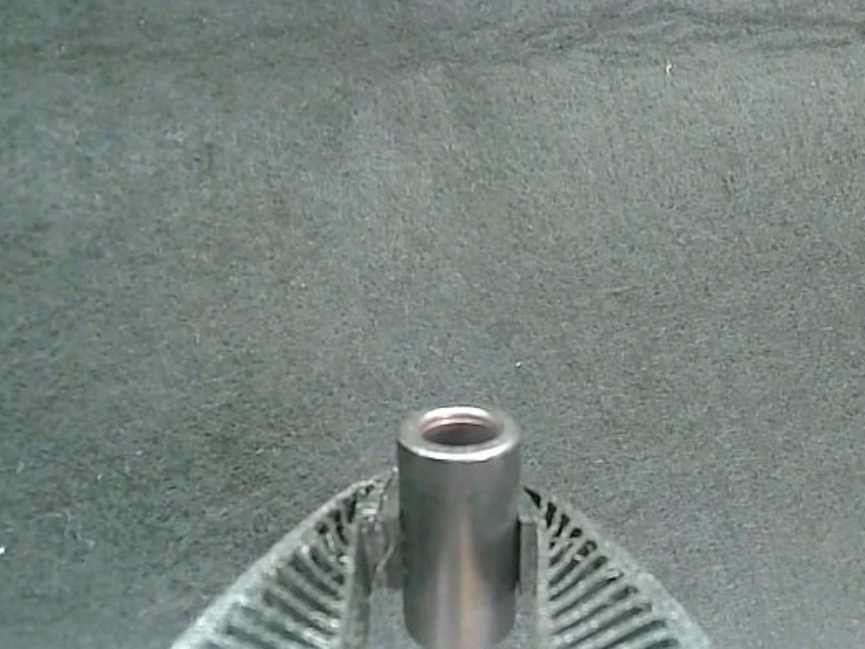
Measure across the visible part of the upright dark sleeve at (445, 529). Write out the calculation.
Actual size: about 1.9 cm
Opposite edges: (399, 528), (519, 533)
Apparent size = sqrt((519 - 399)^2 + (533 - 528)^2) = 120 px
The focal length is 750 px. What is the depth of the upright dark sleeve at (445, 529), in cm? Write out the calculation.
Distance from the camera = focal length * actual size / apparent size = 750 * 1.9 / 120 = 11.9 cm
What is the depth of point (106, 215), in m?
0.189
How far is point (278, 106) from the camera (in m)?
0.206
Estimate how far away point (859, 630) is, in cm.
20.6
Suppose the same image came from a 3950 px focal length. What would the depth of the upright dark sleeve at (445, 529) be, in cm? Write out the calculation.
Distance from the camera = focal length * actual size / apparent size = 3950 * 1.9 / 120 = 62.5 cm
